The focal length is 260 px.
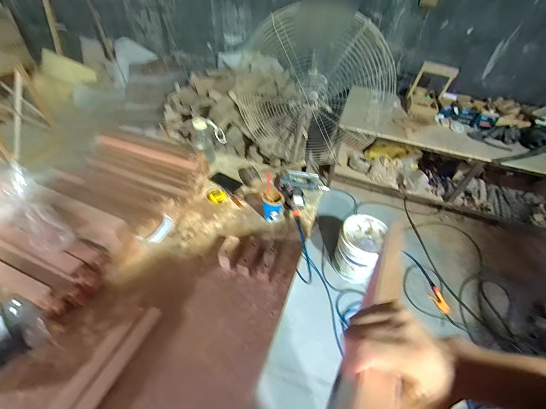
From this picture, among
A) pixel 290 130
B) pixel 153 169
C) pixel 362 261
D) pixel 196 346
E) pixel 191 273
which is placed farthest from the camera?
pixel 290 130

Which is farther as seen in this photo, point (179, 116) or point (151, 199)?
point (179, 116)

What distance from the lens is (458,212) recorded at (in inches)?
80.75

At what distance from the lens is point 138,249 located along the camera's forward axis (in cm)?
95.3

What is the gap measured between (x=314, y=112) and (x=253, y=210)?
0.63 metres

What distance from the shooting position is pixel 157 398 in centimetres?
67.5

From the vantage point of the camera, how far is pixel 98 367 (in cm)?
70.6

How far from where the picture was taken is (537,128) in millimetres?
1864

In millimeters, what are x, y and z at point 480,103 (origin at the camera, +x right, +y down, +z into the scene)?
(1605, -777, 2014)

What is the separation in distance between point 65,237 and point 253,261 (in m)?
0.58

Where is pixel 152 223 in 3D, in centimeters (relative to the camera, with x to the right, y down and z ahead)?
(-47.6, 7.4, 103.4)

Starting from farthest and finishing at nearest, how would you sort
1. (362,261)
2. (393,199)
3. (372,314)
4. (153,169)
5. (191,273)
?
1. (393,199)
2. (362,261)
3. (153,169)
4. (191,273)
5. (372,314)

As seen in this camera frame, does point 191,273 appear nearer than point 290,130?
Yes

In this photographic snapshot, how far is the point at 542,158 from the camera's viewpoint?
167.9cm

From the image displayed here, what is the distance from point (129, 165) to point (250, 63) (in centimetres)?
192.8

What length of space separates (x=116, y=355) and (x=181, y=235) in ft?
1.42

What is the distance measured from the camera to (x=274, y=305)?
877mm

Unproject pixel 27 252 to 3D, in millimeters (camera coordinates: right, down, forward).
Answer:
(-740, 146, 787)

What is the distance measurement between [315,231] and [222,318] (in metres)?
1.25

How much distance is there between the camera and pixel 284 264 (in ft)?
3.18

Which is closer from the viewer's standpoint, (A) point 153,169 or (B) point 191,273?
(B) point 191,273

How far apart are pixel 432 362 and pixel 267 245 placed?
750 mm

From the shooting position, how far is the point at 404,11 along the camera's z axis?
2.06 m
